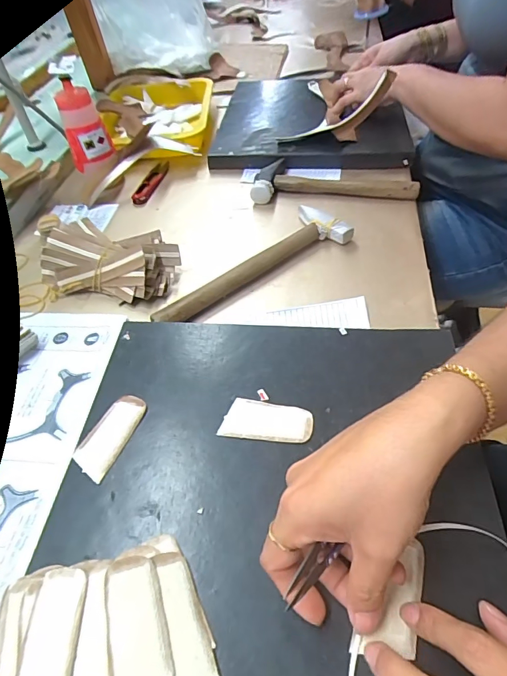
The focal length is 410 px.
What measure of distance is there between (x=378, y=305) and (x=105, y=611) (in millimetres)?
344

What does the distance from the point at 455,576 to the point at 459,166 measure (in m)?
0.586

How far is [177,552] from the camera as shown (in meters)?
0.263

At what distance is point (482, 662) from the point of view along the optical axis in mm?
189

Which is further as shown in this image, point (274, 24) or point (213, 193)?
point (274, 24)

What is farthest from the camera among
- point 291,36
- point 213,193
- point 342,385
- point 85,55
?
point 291,36

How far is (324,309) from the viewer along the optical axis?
1.361ft

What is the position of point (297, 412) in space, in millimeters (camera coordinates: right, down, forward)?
(34, 59, 322)

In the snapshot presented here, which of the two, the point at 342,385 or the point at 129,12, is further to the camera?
the point at 129,12

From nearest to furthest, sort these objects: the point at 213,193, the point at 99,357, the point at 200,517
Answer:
the point at 200,517 → the point at 99,357 → the point at 213,193

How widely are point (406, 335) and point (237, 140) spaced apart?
0.431m

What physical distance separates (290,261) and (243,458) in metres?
0.247

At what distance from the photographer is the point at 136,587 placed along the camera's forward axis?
9.40 inches

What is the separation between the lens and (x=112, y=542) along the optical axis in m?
0.273

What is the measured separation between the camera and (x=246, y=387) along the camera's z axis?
0.343m

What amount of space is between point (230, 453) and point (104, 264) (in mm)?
260

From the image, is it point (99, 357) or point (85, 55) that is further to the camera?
point (85, 55)

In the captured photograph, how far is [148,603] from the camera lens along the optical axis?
0.769 ft

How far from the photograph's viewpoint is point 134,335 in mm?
387

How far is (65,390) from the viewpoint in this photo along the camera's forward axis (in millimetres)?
379

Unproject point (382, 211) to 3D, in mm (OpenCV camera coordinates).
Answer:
(165, -161, 521)

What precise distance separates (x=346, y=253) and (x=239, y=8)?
1.130 m

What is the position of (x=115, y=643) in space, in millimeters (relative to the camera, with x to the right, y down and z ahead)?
(-75, 166, 223)
